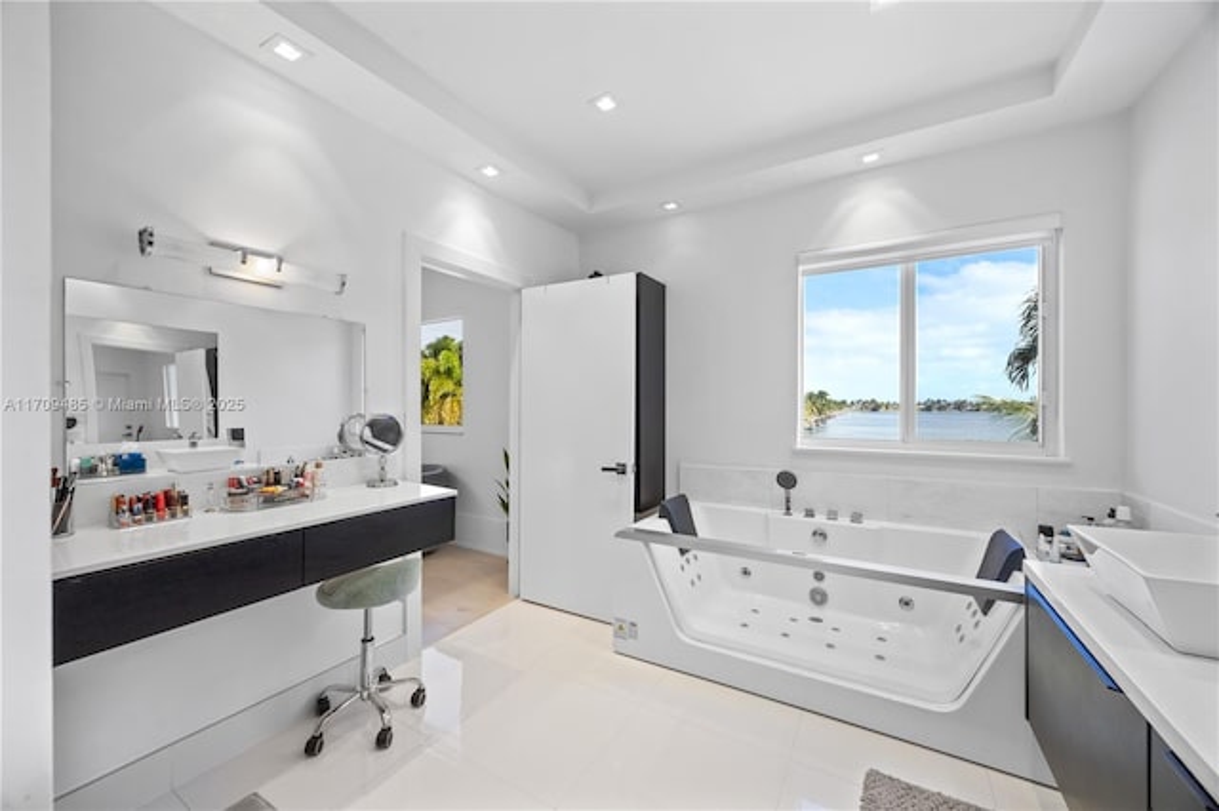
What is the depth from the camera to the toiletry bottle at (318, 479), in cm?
212.9
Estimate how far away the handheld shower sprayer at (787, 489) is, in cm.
303.5
